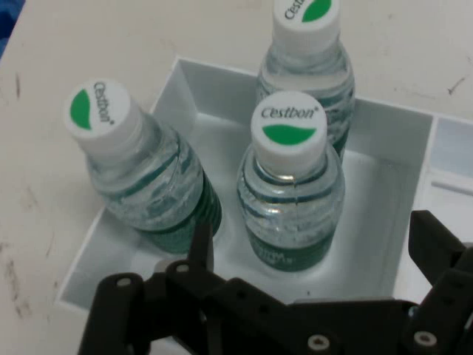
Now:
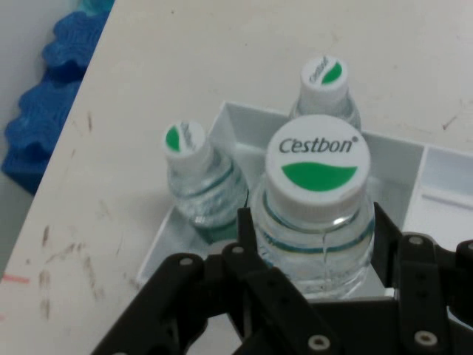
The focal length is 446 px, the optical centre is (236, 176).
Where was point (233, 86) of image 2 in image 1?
[194, 41]
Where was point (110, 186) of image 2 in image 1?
[39, 168]
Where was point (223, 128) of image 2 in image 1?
[178, 94]
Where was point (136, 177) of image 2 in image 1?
[72, 158]
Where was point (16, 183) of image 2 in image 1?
out of view
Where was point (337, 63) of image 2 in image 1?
out of view
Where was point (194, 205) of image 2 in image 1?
[124, 203]
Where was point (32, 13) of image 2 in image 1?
out of view
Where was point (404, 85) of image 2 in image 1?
[403, 39]
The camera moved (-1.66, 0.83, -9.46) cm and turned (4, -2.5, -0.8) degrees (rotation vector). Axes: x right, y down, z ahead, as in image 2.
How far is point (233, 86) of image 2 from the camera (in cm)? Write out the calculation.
In image 1: (194, 41)
Lens distortion: small
Corrected for the turn = (194, 41) rotated by (-4, 2.5, 0.8) degrees = (216, 74)
Shift in x = 216 − 233 = -17 px
Pixels from centre = 216 − 236 = -20 px
Depth = (focal length × move right − pixels from centre × move ahead) / shift = (446 × (-1.66) − (-20) × (-9.46)) / (-17) = (-740.36 − 189.2) / (-17) = -929.56 / (-17) = 54.7 cm
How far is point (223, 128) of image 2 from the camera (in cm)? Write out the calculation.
In image 1: (178, 94)
Lens distortion: small
Corrected for the turn = (178, 94) rotated by (-4, 2.5, 0.8) degrees = (199, 125)
Shift in x = 199 − 223 = -24 px
Pixels from centre = 199 − 236 = -37 px
Depth = (focal length × move right − pixels from centre × move ahead) / shift = (446 × (-1.66) − (-37) × (-9.46)) / (-24) = (-740.36 − 350.02) / (-24) = -1090.38 / (-24) = 45.4 cm
